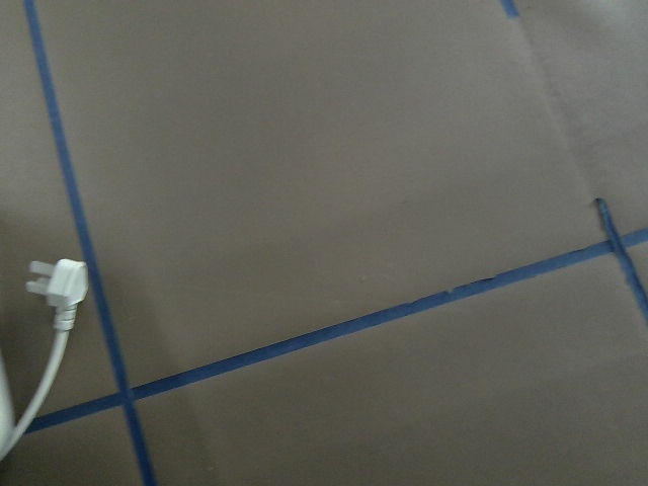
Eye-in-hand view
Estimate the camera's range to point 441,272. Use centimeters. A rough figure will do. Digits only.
36
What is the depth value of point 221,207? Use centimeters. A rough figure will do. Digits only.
38
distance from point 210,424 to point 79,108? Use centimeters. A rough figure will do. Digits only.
29
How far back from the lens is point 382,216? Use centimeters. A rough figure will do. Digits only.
37
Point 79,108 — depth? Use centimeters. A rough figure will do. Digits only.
41
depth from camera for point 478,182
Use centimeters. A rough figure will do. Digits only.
37
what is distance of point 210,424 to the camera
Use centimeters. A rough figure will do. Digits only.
35
